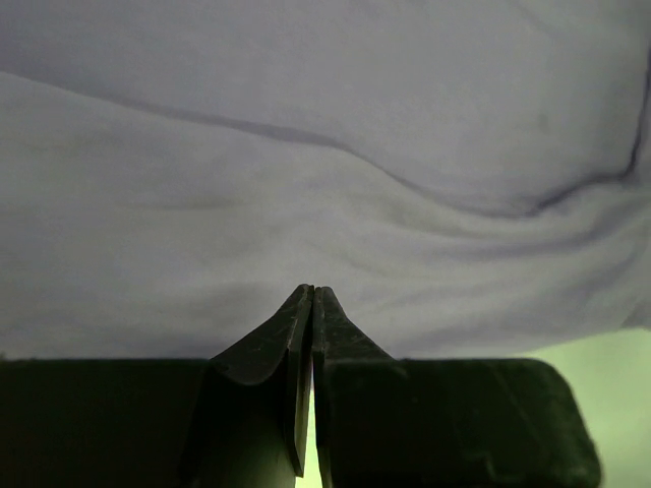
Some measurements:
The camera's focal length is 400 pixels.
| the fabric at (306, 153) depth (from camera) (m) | 0.178 |
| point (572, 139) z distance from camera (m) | 0.243 |
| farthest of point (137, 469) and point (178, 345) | point (178, 345) |
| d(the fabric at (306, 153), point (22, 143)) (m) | 0.105 |
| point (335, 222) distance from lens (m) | 0.191 |
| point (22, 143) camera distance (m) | 0.136 |
